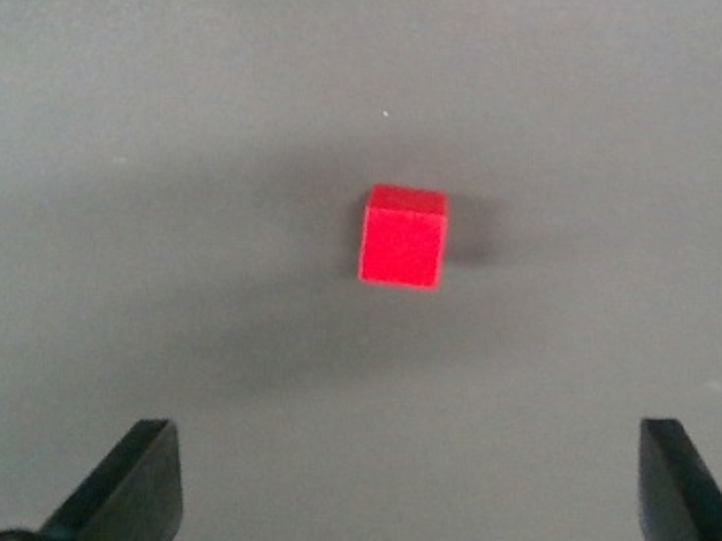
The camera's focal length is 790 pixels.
(1) How wide is the red cube @ (x=402, y=236) where the fingers would close on it, in mm?
Solution: 36
(2) For this image, determine the depth of the red cube @ (x=402, y=236). I need it in mm.
Solution: 342
